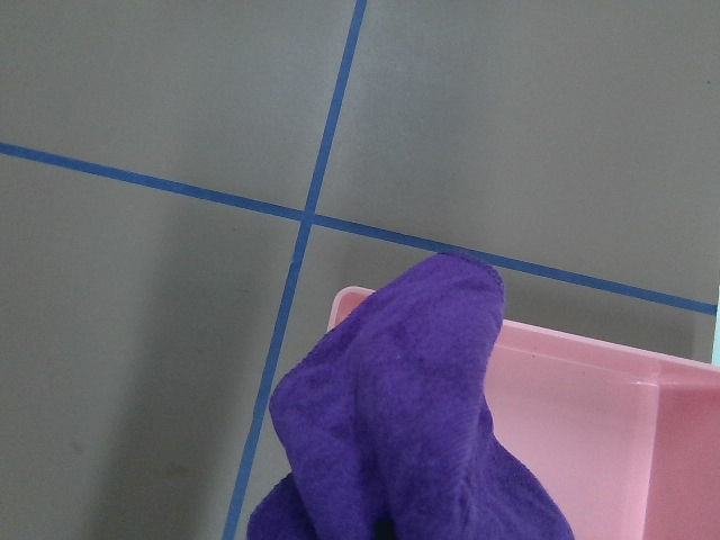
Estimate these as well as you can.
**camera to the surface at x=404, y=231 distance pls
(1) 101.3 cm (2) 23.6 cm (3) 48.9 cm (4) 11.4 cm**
3

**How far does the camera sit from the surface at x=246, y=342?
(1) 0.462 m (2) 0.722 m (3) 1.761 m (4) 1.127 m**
1

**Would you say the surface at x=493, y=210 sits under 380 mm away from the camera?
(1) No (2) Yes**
1

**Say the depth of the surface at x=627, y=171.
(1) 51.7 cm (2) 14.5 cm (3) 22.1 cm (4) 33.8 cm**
1

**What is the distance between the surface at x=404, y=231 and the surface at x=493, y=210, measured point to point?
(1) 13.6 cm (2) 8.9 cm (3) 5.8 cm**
2

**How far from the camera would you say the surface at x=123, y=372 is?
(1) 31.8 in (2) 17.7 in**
2

